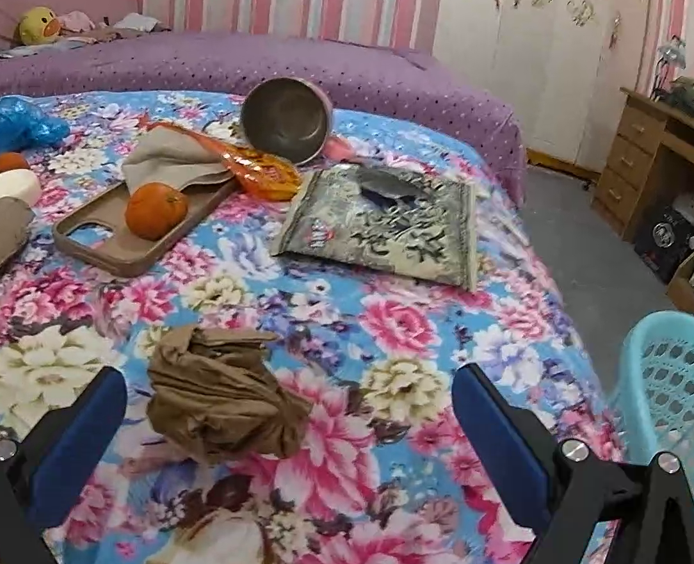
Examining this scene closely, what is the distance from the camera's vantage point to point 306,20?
2.39 metres

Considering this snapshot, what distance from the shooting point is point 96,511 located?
3.70 inches

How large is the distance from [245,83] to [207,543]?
102.7 cm

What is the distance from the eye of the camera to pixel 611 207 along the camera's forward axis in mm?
1816

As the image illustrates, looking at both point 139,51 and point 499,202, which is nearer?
point 499,202

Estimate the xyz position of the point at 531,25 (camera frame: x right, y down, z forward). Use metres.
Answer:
(1.209, -1.508, 1.856)

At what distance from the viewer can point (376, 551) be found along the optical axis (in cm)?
10.8

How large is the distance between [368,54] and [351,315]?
167.1 cm

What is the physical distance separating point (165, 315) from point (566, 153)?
9.313 ft

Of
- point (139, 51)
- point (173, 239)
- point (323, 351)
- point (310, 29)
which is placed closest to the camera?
point (323, 351)

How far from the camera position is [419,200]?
0.26 meters

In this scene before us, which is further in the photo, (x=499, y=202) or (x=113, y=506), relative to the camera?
(x=499, y=202)

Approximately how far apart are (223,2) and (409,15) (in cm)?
138.1

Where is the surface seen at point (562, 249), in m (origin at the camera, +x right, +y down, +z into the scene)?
(0.897, -0.113, 1.456)

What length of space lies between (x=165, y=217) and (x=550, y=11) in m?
2.66

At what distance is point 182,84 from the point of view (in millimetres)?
892

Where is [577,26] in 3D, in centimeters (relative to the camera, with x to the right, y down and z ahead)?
(156.3, -155.2, 181.5)

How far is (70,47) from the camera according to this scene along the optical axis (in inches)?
50.36

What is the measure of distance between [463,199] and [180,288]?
0.626ft

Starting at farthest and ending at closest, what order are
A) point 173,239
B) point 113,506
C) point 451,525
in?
point 173,239 → point 451,525 → point 113,506

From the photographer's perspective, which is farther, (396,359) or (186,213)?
(186,213)

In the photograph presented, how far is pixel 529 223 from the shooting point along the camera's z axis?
1591mm

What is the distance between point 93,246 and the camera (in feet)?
0.64
